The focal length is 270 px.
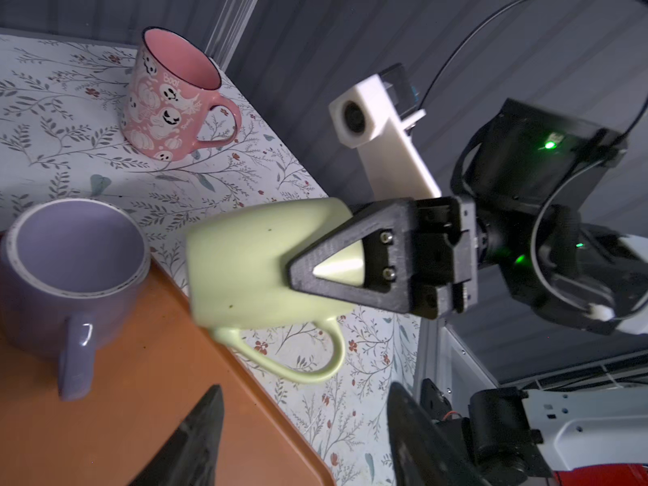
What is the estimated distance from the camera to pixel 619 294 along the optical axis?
0.675ft

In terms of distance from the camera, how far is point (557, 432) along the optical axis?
1.021 feet

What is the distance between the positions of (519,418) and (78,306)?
0.45 meters

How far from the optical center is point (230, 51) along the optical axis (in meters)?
0.60

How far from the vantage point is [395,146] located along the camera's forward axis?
179 mm

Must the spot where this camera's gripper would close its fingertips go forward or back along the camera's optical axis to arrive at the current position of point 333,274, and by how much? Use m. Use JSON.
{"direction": "forward", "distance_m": 0.061}

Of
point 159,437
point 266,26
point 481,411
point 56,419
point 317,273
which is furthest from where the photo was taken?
point 266,26

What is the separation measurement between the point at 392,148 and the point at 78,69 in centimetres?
42.4

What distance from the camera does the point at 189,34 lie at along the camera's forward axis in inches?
20.88

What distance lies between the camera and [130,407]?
0.681ft

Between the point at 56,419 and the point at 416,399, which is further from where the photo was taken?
the point at 416,399

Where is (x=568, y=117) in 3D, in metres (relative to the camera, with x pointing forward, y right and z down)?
(0.175, 0.146, -0.070)

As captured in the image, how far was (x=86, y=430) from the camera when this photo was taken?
185mm

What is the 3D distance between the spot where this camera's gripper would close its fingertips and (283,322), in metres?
0.07

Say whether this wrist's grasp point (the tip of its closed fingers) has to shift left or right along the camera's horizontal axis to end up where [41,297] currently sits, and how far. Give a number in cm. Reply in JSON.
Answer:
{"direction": "left", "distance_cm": 15.4}

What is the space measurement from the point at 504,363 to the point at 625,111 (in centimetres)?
50.0

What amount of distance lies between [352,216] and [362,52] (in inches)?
18.77

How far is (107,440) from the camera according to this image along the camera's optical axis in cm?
19.0

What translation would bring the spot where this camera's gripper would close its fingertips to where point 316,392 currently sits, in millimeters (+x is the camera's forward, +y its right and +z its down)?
(243, -3, 122)

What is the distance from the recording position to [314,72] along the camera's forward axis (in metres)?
0.56

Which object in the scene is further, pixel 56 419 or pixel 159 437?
pixel 159 437

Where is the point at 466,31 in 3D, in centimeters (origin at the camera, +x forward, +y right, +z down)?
(45.6, 22.7, -31.8)

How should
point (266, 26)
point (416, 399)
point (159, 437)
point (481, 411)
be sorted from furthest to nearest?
point (266, 26), point (416, 399), point (481, 411), point (159, 437)

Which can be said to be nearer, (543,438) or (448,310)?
(448,310)

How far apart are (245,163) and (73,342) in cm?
36.9

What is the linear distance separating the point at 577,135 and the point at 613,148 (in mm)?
25

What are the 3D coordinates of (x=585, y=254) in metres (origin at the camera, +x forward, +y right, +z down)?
(0.213, 0.190, 0.008)
